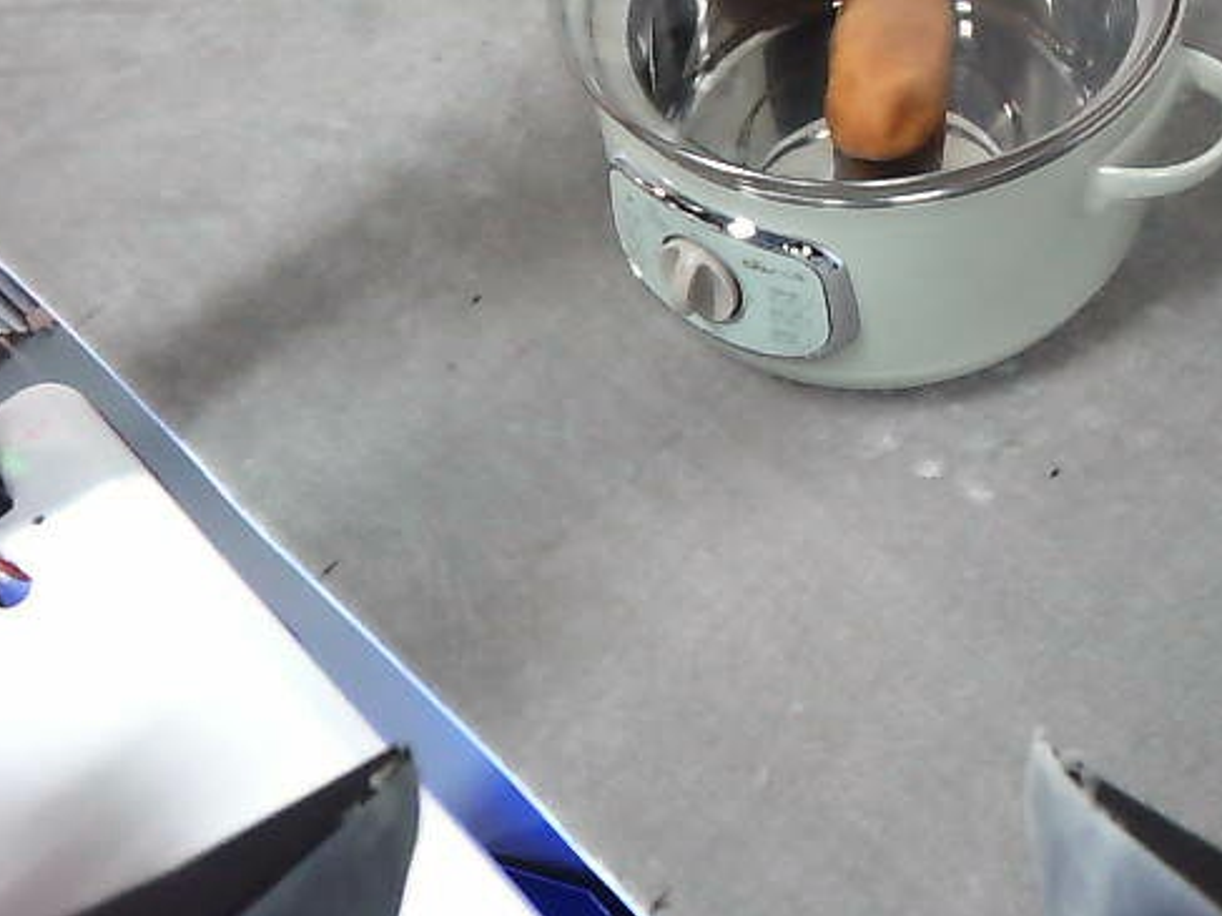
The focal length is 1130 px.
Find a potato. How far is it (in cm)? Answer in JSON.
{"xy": [892, 61], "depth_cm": 47.3}
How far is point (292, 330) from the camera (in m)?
0.58
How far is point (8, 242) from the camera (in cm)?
62.9
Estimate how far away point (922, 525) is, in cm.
49.1
